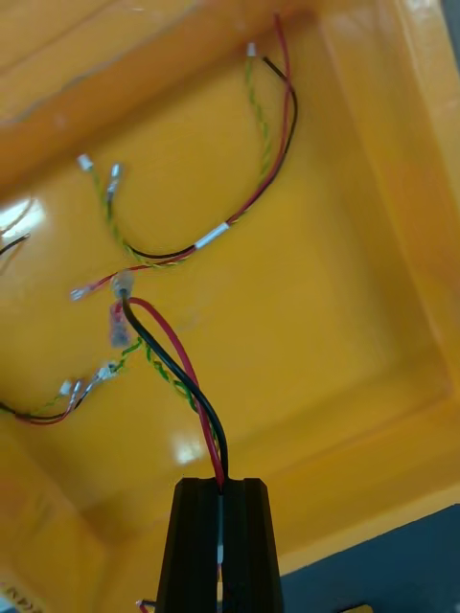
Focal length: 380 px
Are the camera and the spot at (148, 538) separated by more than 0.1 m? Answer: Yes
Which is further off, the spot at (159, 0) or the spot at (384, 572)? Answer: The spot at (384, 572)
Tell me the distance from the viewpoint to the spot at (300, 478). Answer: Around 0.282 m
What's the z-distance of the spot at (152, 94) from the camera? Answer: Around 0.207 m
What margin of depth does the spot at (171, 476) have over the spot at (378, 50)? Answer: Around 0.119 m
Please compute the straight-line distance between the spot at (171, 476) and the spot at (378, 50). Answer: Around 0.296 m
